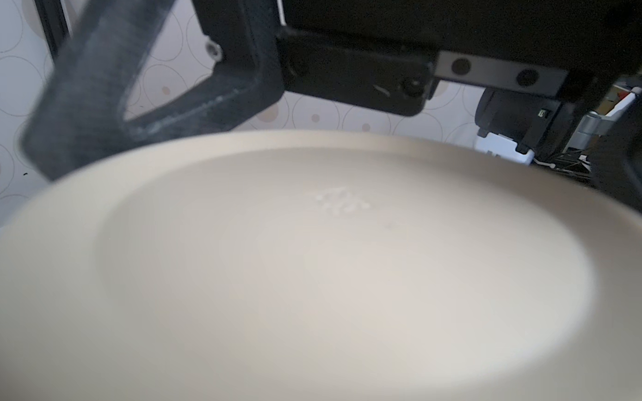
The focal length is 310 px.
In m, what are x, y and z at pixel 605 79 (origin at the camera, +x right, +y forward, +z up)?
(0.079, 0.083, 0.031)

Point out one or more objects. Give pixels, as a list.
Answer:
- lid (345, 289)

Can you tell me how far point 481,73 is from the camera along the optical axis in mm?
93

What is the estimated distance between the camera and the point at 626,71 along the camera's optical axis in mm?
79

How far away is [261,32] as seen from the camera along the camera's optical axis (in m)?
0.09

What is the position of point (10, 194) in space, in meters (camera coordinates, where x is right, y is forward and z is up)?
(-0.619, 0.630, 0.013)

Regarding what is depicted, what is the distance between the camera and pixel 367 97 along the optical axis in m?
0.11

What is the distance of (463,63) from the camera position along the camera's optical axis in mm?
93

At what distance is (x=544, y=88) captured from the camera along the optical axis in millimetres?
90

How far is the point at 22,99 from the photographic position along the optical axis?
61.6 cm

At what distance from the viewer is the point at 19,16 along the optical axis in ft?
1.90
